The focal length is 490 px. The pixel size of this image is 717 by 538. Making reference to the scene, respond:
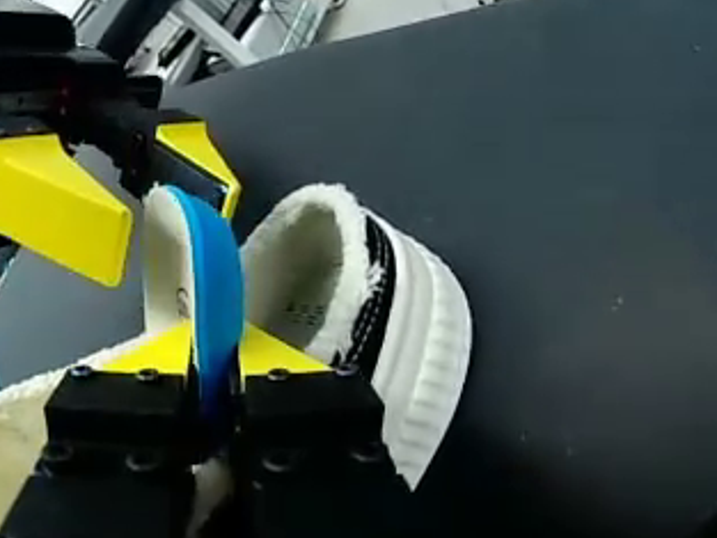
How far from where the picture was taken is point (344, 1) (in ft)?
6.181

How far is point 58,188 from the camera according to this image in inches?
4.04

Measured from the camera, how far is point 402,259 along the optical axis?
135mm

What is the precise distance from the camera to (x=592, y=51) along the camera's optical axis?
0.151 m

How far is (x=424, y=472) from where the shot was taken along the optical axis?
13.5cm

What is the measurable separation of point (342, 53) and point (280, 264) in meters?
0.155

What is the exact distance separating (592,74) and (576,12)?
3.3cm

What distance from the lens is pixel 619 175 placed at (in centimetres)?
13.2

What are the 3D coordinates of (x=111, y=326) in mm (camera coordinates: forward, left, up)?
(278, 152, -42)

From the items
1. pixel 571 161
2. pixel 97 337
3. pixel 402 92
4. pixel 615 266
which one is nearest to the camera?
pixel 615 266

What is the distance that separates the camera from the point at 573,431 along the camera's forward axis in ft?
0.375

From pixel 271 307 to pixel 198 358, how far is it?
2.14 inches

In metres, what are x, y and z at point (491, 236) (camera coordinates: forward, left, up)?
(0.155, -0.044, 0.009)

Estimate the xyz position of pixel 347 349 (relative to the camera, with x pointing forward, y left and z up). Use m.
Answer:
(0.123, 0.002, -0.020)

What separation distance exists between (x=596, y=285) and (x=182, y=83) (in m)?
2.091

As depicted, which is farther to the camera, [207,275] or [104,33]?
[104,33]

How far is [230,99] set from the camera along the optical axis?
0.317m

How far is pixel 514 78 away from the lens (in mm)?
171

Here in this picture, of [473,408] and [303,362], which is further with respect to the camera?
[473,408]

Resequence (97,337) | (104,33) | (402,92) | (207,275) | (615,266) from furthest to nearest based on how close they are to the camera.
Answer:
(104,33)
(97,337)
(402,92)
(615,266)
(207,275)

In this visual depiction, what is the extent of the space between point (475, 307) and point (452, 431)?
3.8 cm

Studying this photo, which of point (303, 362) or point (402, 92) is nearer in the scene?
point (303, 362)

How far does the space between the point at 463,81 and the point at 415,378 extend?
0.122 m
